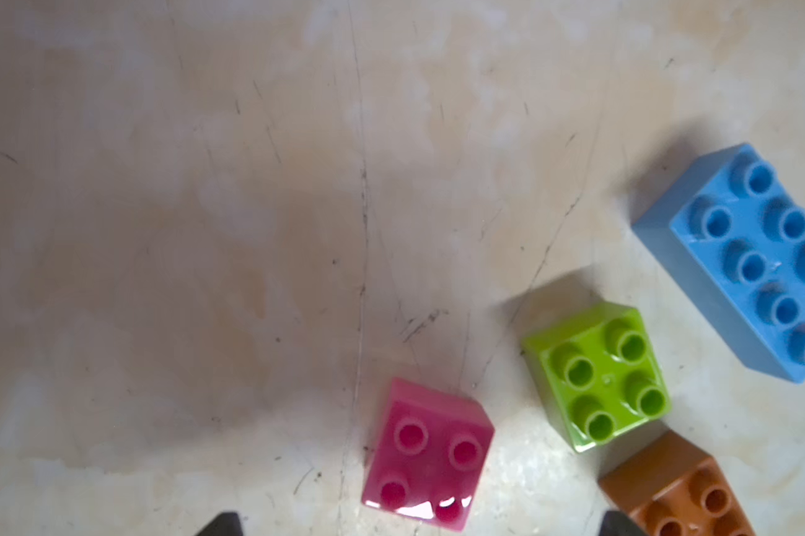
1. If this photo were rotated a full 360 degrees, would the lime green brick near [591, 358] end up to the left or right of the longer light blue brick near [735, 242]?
left
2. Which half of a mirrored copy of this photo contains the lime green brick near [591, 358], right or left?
left
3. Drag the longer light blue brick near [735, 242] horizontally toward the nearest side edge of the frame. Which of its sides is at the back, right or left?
left
